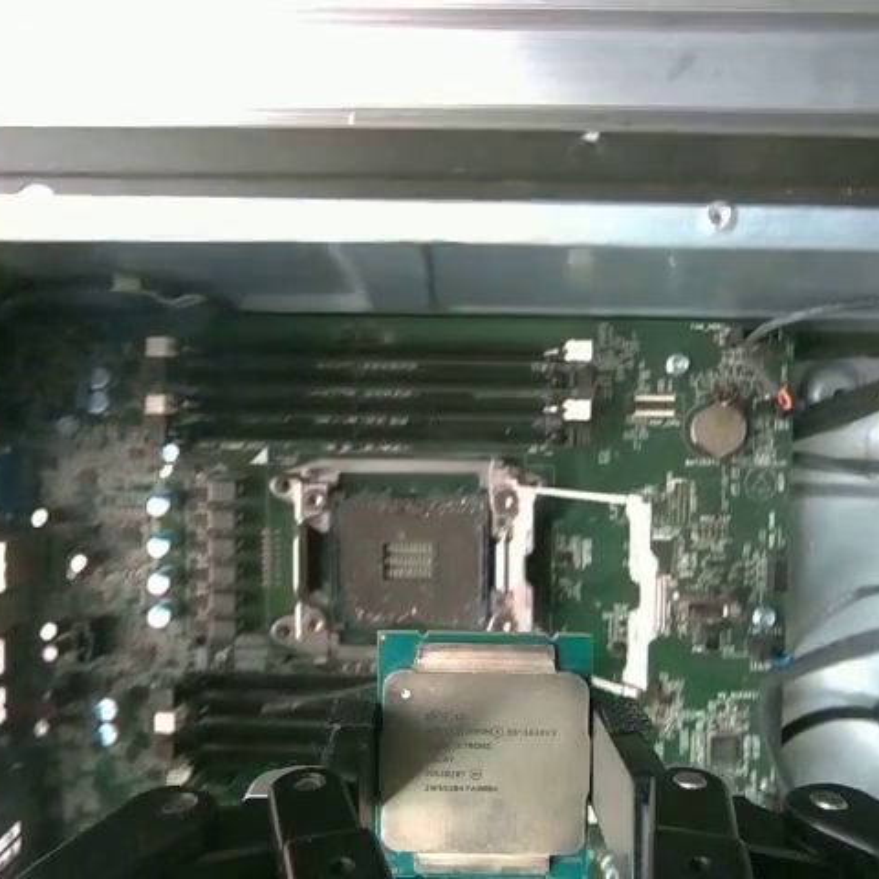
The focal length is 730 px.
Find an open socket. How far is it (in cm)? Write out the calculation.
Pixel: (409, 559)
Edges: (292, 556), (530, 553)
Span in the image = √((530 - 292)² + (556 - 553)²) = 238 px
True span ≈ 8.8 cm
Depth = focal length × true span / span in the image = 730 × 8.8 / 238 = 27.0 cm
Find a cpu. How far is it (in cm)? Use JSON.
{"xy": [484, 766], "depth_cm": 14.4}
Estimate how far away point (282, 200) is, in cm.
12.1
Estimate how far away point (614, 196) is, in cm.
12.2
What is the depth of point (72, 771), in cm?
27.9
